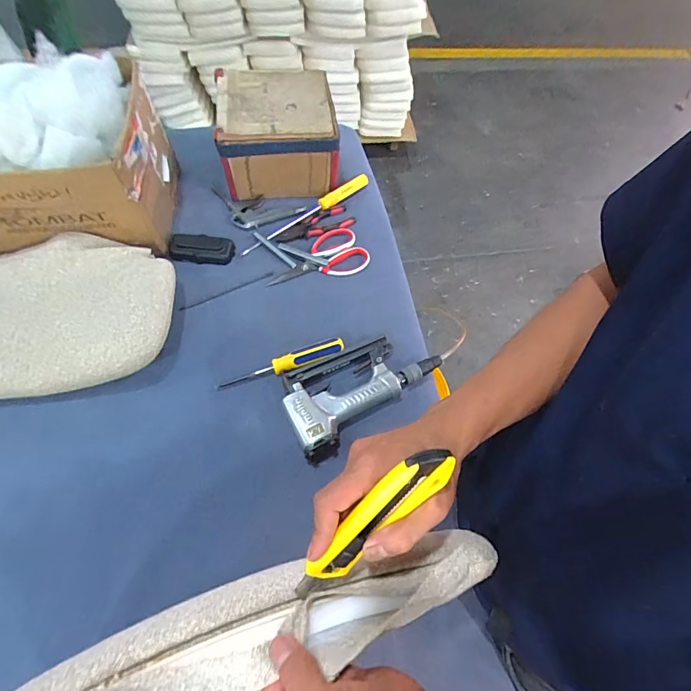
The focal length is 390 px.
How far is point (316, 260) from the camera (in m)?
0.707
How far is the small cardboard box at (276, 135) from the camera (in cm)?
76.7
